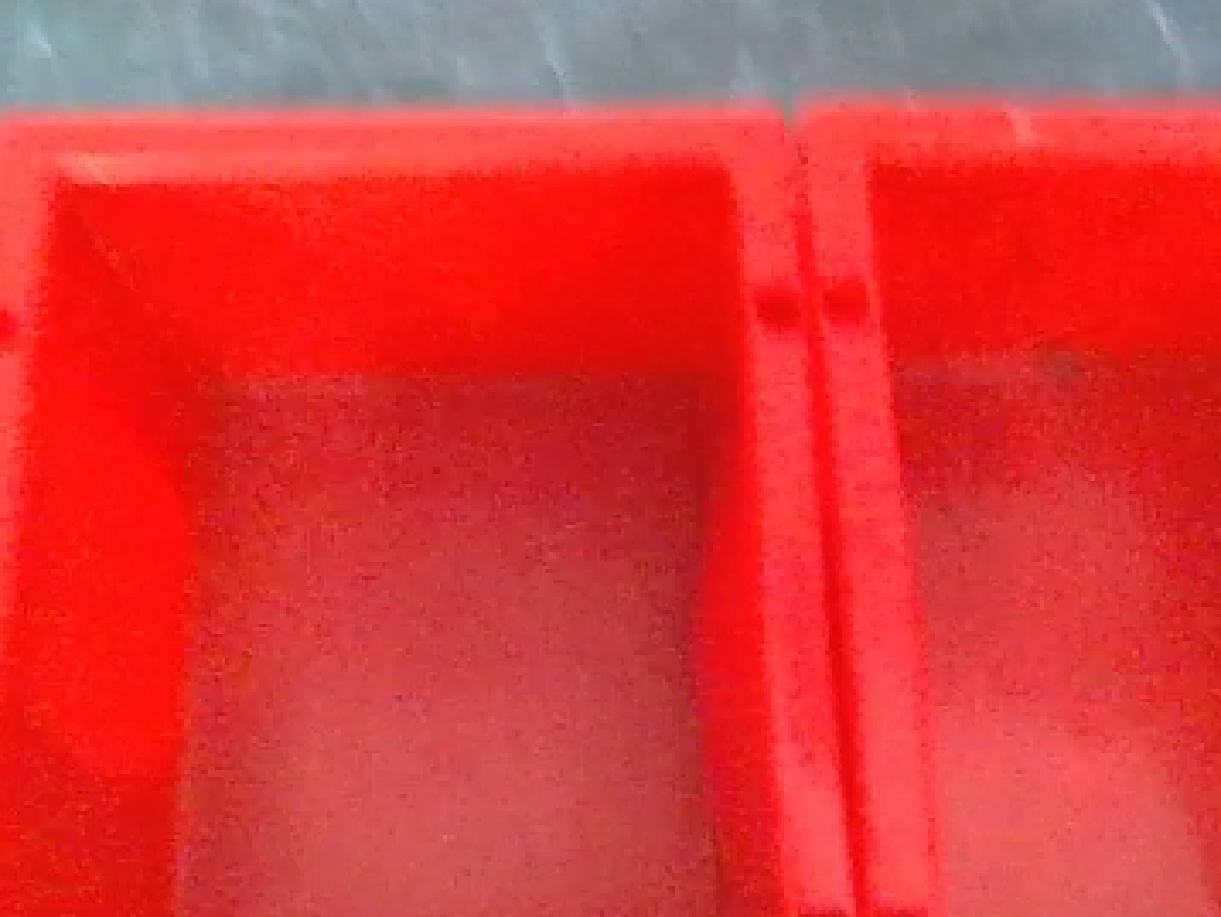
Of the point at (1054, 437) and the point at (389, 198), the point at (1054, 437) is lower.
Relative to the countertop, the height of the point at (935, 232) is 5.8 cm.
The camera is 25.5 cm above the countertop.
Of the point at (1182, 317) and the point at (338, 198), the point at (338, 198) is higher.
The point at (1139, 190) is 7.0 cm above the countertop.
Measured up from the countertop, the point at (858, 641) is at 8.0 cm.
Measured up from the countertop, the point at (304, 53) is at 0.0 cm.
